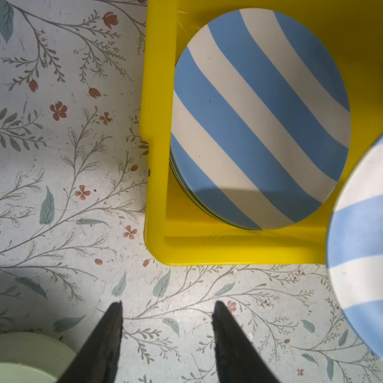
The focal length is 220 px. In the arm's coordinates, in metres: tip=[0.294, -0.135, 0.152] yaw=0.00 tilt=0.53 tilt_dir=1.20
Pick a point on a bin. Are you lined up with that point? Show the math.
Bin: at (158, 133)
Going straight down, the gripper lands at: (135, 246)
Error right in the picture ≈ 0.006 m
Error up in the picture ≈ 0.088 m
Picture right, in the arm's axes = (cos(yaw), sin(yaw)) = (cos(0.00), sin(0.00)) = (1.000, 0.000)
Picture up, in the arm's axes = (-sin(yaw), cos(yaw)) = (0.000, 1.000)
Move = error right * picture right + error up * picture up = 0.006 * (1.000, 0.000) + 0.088 * (0.000, 1.000) = (0.006, 0.088) m
New position = tip + move = (0.294, -0.135) + (0.006, 0.088) = (0.300, -0.047) m
Distance to move = sqrt(0.006^2 + 0.088^2) = 0.088 m
Lined up (within 0.02 m)? 0.088 >= 0.02, so no
